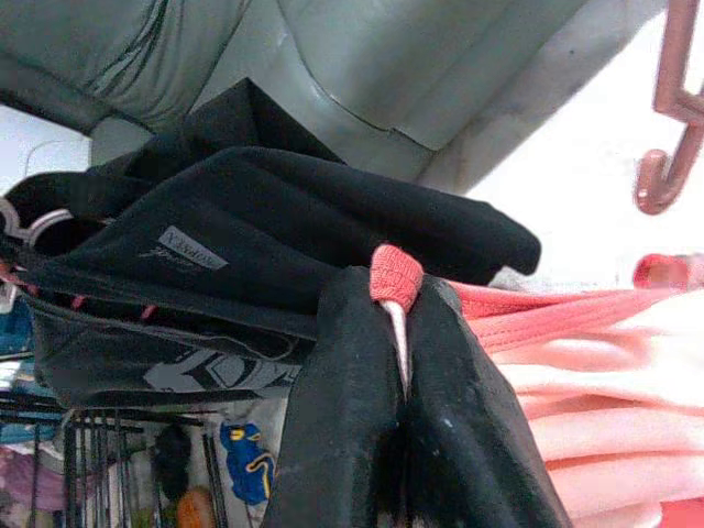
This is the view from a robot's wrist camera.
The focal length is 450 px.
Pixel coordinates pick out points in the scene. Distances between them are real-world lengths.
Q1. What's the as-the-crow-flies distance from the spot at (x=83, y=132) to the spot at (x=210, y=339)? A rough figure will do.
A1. Somewhere around 0.92 metres.

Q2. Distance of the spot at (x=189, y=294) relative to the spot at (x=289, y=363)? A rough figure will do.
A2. Somewhere around 0.18 metres.

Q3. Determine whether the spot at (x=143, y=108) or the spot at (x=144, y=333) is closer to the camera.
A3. The closer one is the spot at (x=144, y=333).

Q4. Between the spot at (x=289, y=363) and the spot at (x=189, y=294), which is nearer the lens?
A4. The spot at (x=189, y=294).

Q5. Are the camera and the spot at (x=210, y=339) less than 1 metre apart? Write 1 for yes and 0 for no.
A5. 1

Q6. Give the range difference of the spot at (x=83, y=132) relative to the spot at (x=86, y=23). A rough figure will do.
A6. I'd say 0.18 metres.

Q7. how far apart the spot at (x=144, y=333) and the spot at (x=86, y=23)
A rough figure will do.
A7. Around 0.83 metres, point to point.

